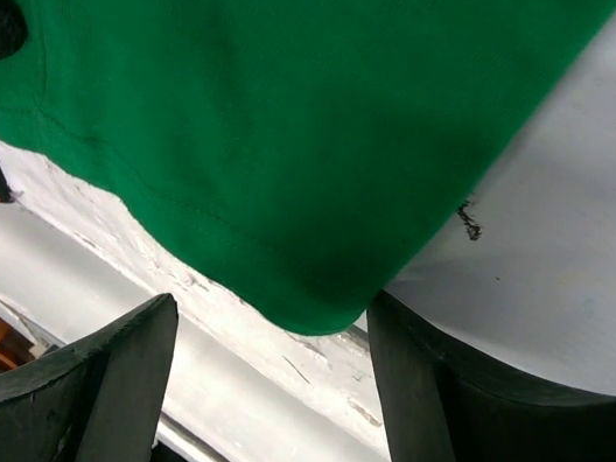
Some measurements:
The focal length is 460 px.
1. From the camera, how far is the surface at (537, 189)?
Estimated at 9.5 centimetres.
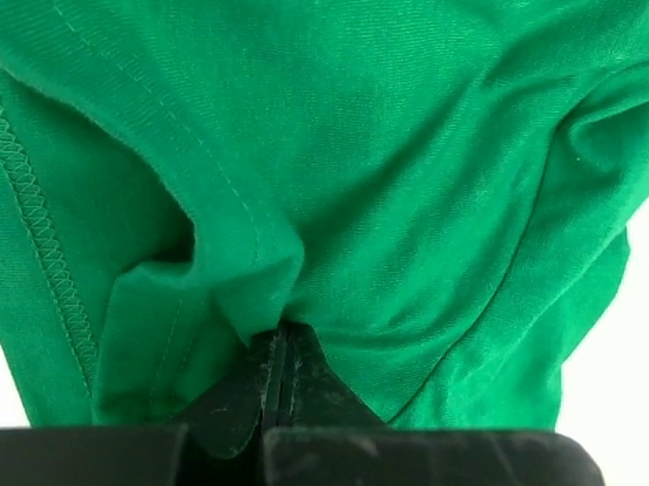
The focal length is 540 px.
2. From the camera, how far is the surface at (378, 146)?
Estimated at 13.5 centimetres.
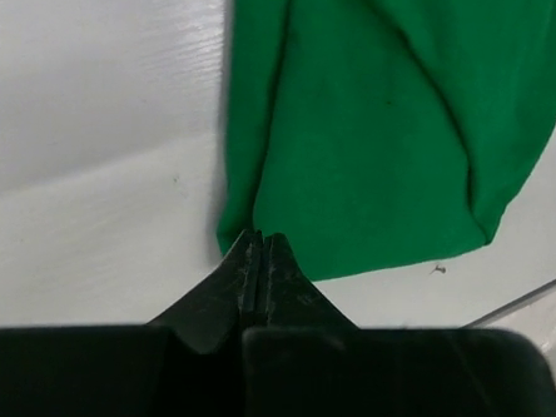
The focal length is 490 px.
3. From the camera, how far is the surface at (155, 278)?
Estimated at 21.3 centimetres.
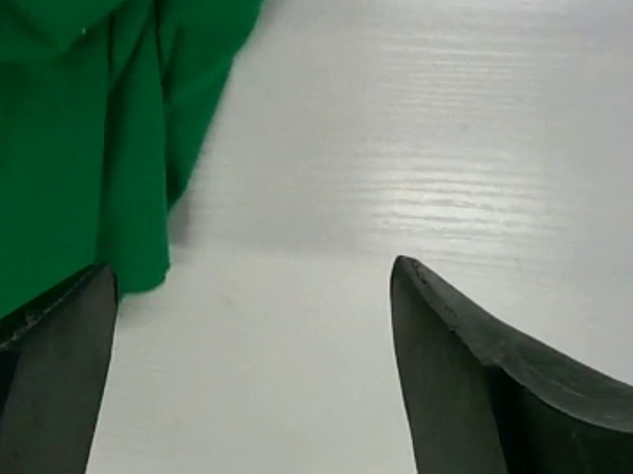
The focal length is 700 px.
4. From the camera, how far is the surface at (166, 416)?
Estimated at 30.9 centimetres.
